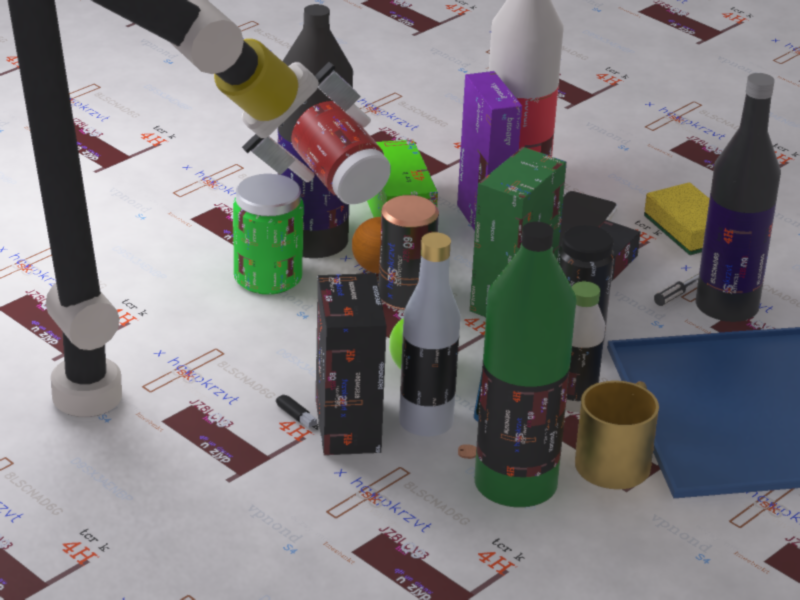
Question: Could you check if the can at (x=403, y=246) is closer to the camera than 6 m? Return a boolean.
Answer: true

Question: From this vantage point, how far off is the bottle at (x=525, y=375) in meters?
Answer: approximately 2.08 m

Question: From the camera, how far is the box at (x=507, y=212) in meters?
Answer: approximately 2.37 m

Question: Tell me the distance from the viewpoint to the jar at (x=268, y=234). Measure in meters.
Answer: approximately 2.43 m

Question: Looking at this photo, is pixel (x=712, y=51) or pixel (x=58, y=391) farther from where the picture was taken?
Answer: pixel (x=712, y=51)

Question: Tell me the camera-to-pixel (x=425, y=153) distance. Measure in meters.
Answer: approximately 2.78 m

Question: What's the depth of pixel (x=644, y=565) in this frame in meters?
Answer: approximately 2.11 m

